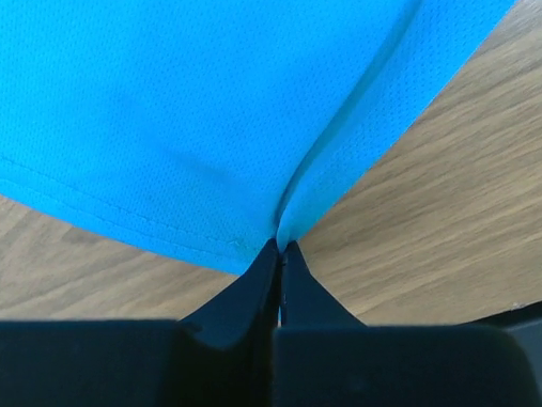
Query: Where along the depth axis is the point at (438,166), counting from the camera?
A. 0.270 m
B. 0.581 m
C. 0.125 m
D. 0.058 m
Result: C
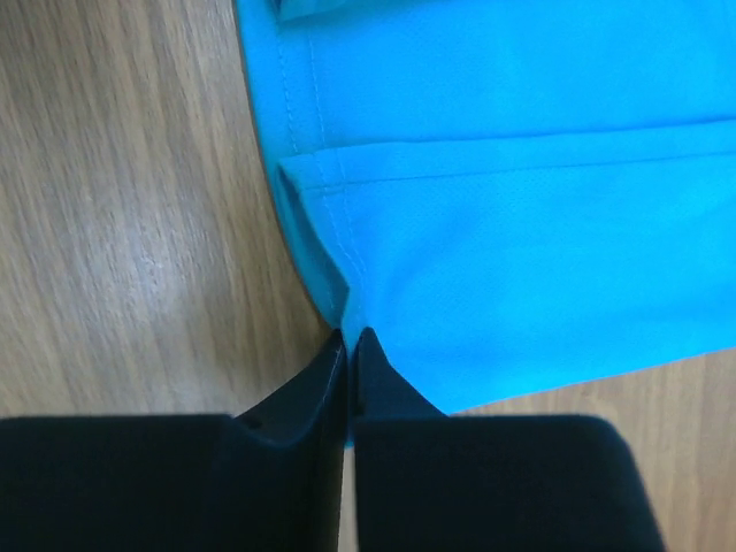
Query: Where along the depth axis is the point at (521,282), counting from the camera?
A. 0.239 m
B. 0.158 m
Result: B
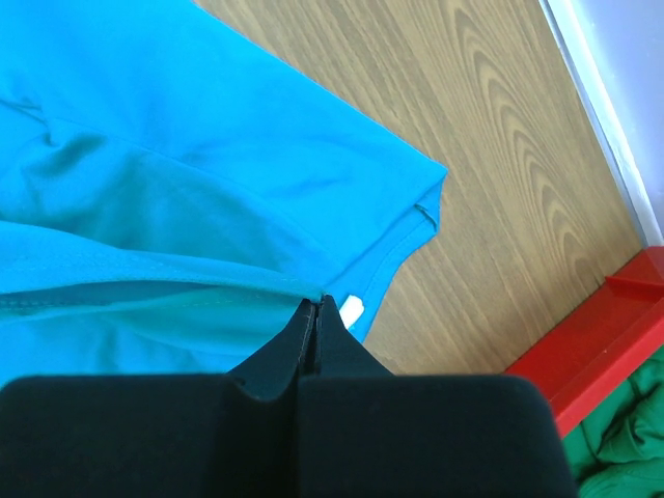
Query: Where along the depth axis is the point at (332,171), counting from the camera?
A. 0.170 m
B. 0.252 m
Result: B
